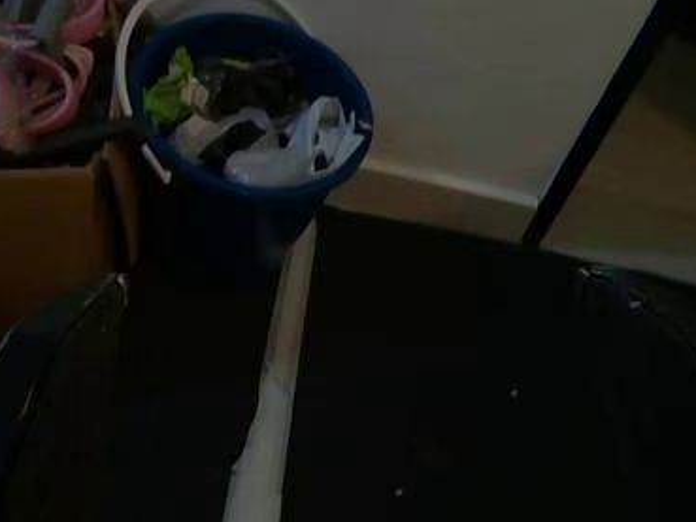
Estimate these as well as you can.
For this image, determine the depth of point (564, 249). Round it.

50 in

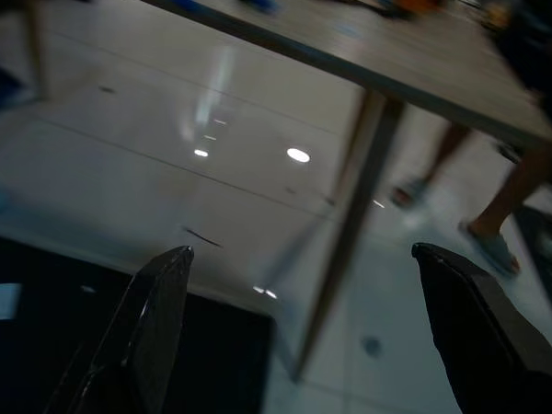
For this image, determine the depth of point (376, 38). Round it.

18 in

